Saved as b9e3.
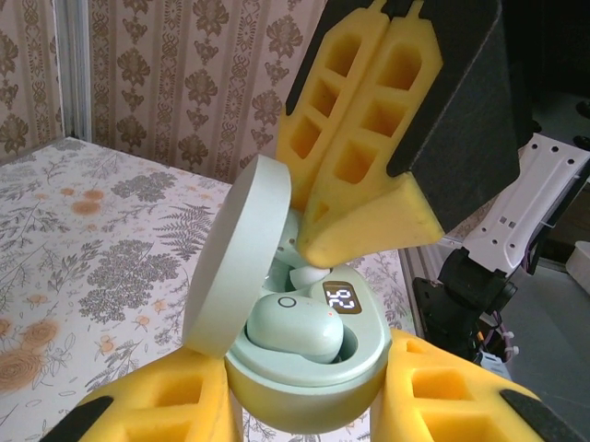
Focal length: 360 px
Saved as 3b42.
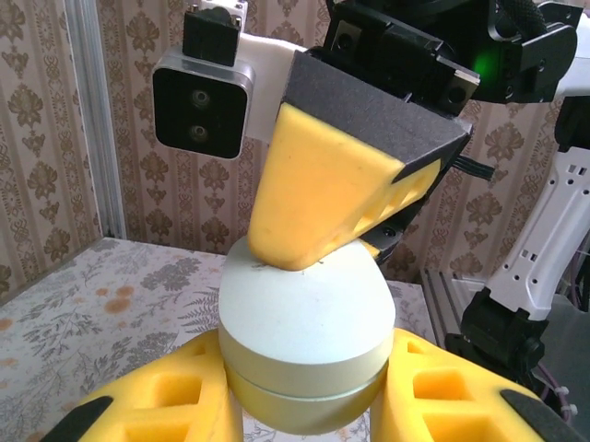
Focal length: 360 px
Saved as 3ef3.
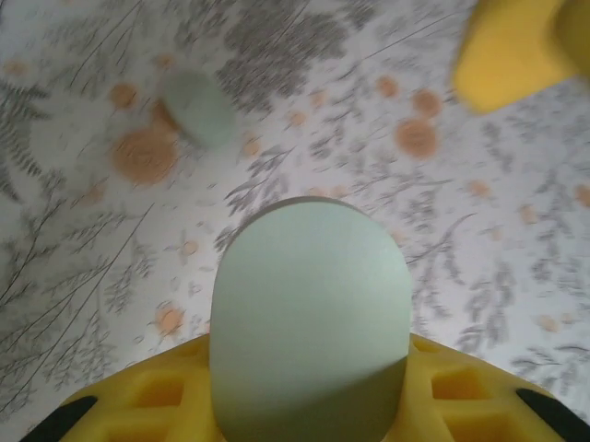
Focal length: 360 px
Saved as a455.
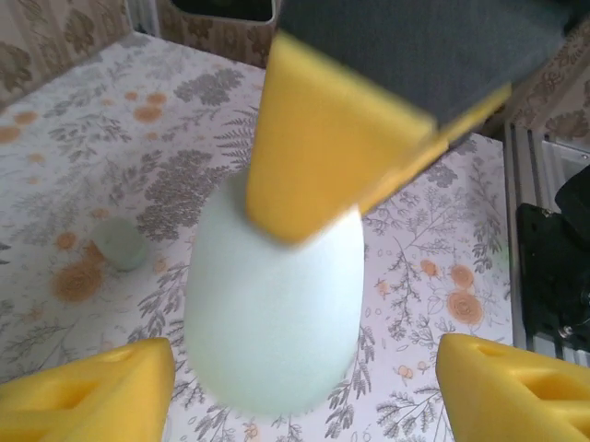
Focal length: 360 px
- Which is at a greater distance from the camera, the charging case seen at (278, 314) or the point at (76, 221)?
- the point at (76, 221)
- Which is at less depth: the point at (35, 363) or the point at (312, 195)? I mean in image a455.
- the point at (312, 195)
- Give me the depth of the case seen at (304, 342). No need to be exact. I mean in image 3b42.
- That's 67 mm.
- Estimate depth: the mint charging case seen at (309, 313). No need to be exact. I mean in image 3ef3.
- Approximately 70 mm.
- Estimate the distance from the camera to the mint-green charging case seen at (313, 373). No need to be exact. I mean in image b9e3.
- The camera is 68 mm from the mint-green charging case seen at (313, 373).
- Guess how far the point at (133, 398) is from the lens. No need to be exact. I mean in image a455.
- 71 mm.
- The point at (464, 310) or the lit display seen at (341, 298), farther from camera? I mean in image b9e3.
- The point at (464, 310) is further.
